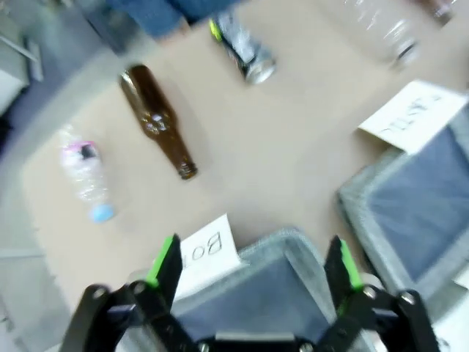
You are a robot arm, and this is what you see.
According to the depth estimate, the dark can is 13.9 in from the camera.
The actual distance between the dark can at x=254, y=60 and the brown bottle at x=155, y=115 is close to 6.4 in.
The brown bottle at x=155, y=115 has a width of 2.0 in.
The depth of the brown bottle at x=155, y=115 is 13.3 in.
